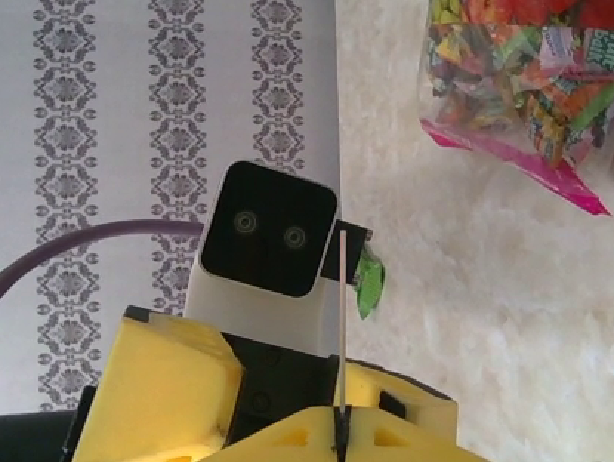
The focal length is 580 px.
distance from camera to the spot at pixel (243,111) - 78.3 cm.
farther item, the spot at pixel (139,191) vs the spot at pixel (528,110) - The spot at pixel (139,191).
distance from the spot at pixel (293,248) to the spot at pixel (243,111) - 60.5 cm.
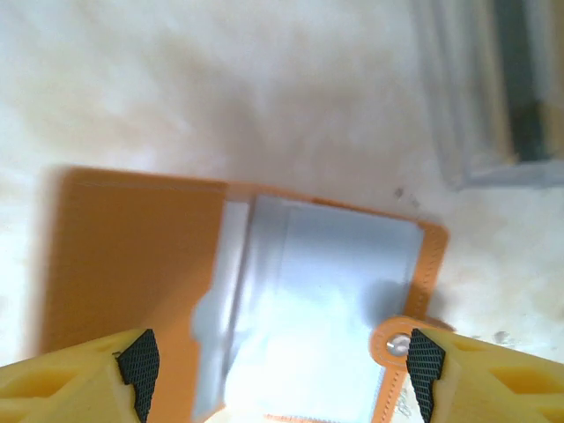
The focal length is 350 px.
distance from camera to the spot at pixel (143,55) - 13.6 cm.
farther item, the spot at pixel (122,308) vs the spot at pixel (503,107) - The spot at pixel (503,107).
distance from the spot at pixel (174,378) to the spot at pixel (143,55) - 12.9 cm.
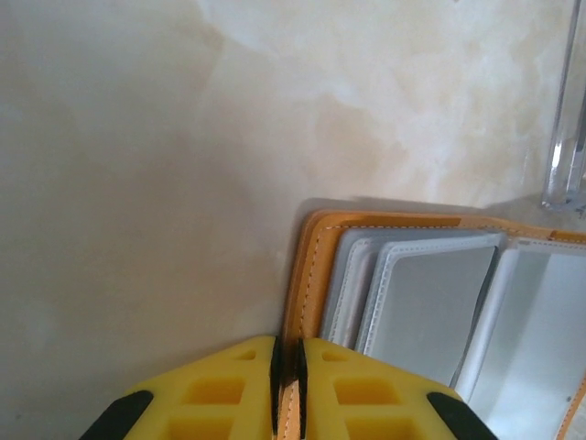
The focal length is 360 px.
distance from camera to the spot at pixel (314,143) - 8.2 cm.
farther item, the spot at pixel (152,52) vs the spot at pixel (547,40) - The spot at pixel (547,40).
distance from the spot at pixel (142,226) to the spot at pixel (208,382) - 3.3 cm.
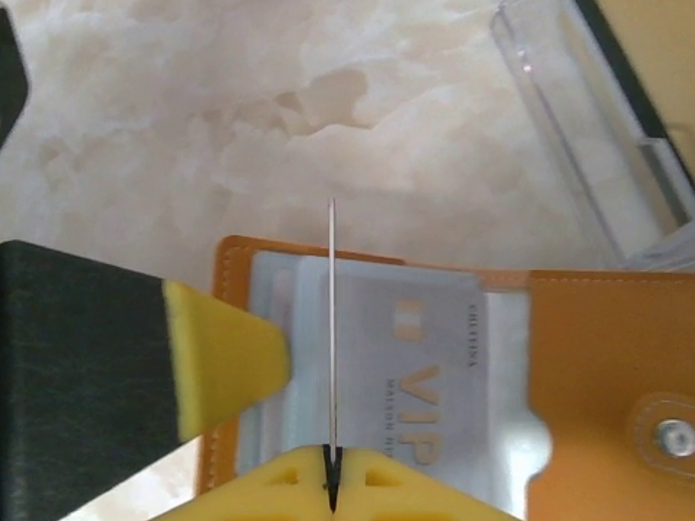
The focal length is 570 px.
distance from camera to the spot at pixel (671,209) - 16.6 cm.
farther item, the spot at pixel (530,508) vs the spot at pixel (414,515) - The spot at pixel (530,508).
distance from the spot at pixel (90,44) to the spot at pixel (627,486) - 29.7 cm.
